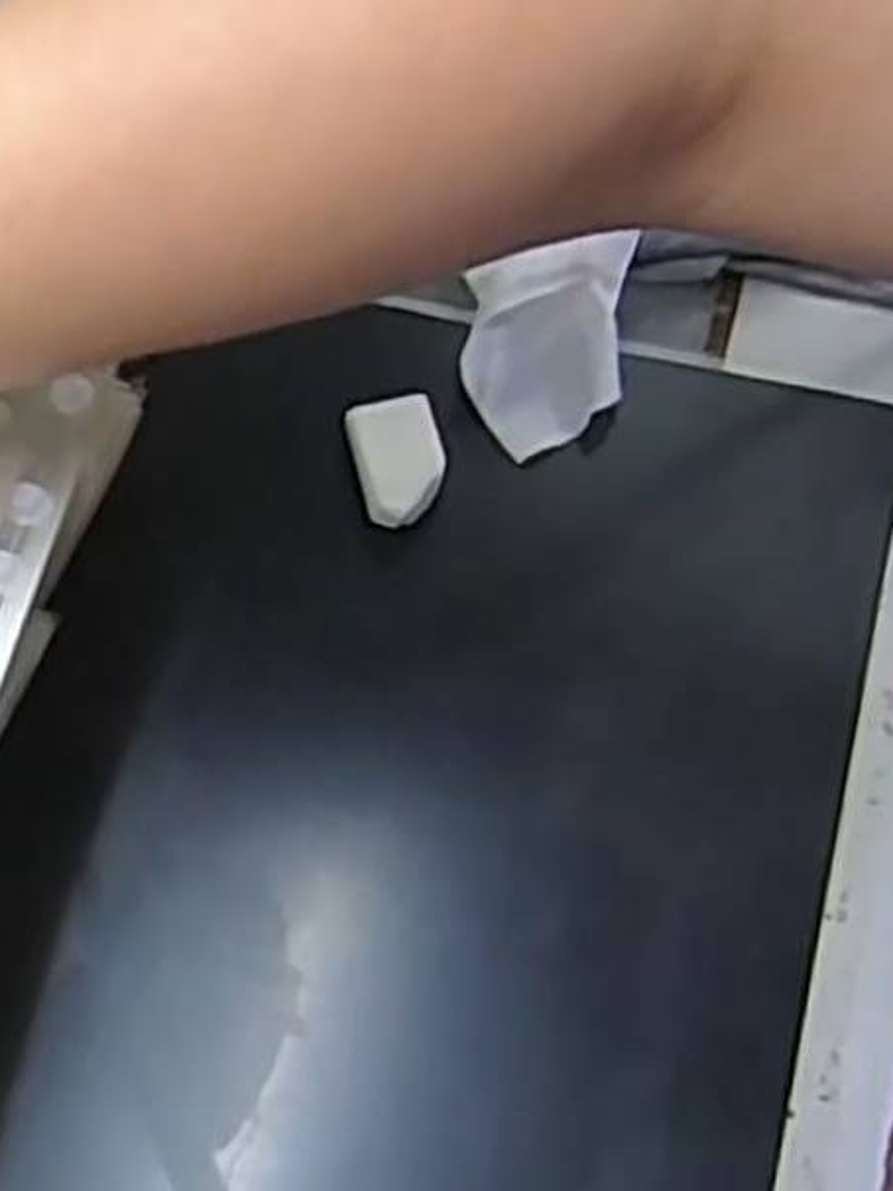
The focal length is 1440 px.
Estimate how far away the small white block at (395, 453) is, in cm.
43.3
